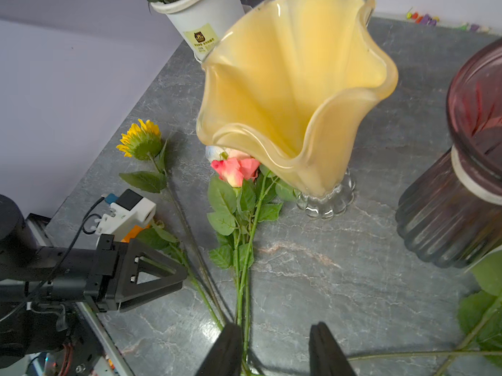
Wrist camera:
Query: Estimate the distance that separates the pink rose at pixel (233, 170) and the yellow vase at pixel (301, 73). Report lengths in m. Just the number.
Result: 0.18
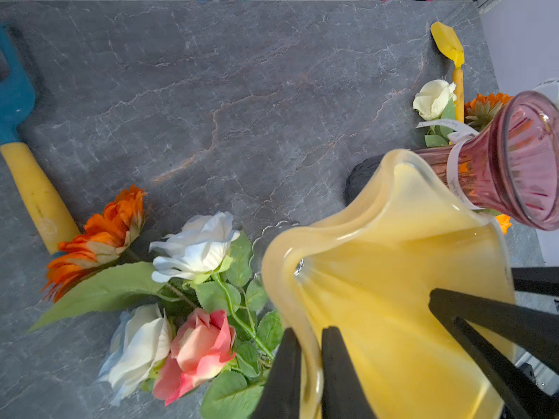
Query: Estimate the distance that separates the yellow shovel at pixel (448, 44) and the pink rose at pixel (201, 354). Report lengths in m. Just the number.
Result: 0.59
